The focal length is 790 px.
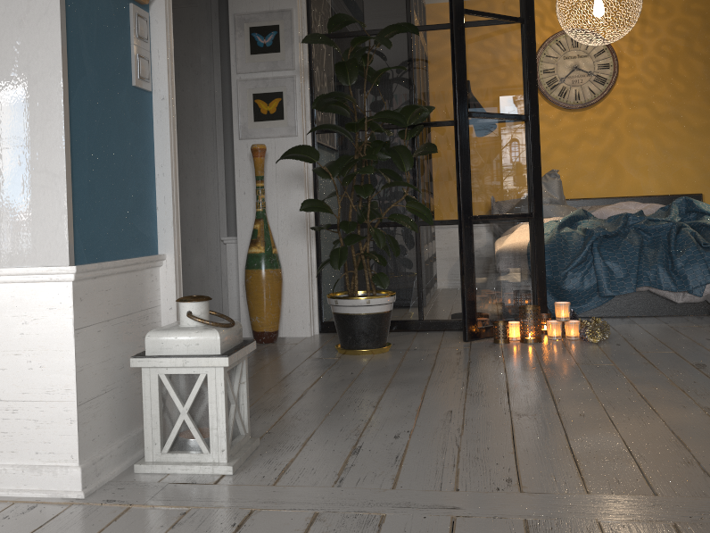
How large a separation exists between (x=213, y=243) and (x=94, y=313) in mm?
2965

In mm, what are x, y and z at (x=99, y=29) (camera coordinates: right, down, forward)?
(-730, -674, 2191)

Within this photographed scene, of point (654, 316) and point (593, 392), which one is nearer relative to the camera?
point (593, 392)

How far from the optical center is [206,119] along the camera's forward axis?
16.5ft

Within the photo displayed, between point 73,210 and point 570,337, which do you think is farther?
point 570,337

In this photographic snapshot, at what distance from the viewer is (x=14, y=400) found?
6.84 feet

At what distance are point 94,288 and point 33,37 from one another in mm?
682

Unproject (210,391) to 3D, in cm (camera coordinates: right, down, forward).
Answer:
(-40, 35, 221)

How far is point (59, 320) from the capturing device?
80.6 inches

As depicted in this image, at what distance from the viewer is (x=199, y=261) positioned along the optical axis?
5.13 meters

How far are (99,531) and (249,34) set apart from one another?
339cm

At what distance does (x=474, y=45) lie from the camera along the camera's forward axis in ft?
13.8

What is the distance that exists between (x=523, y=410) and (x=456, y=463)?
0.64 m

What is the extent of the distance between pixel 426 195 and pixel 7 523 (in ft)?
10.5

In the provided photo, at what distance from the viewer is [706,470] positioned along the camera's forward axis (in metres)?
2.12

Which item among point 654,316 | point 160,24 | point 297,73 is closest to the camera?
point 160,24

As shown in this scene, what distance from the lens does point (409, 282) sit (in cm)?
470

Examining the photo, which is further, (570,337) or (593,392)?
(570,337)

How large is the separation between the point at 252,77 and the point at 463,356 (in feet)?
6.76

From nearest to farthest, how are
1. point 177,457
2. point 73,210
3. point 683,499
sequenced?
1. point 683,499
2. point 73,210
3. point 177,457

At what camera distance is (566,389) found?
121 inches

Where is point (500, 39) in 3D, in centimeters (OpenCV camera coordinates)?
(81, -126, 432)

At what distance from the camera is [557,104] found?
7.01 m
